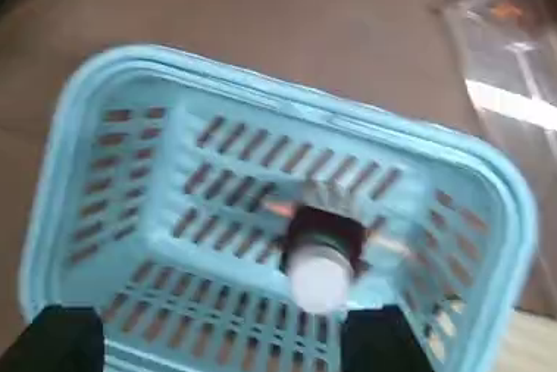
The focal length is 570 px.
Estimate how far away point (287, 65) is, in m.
0.540
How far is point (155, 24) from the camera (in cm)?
55.0
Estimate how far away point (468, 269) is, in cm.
40.3
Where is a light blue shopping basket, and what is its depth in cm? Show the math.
Pixel: (153, 66)
Edges: (38, 188), (506, 326)
Size in pixels = sqrt((506 - 38)^2 + (326 - 188)^2) = 488 px
True size: about 32.2 cm
Depth = focal length * true size / size in pixels = 570 * 32.2 / 488 = 37.6 cm
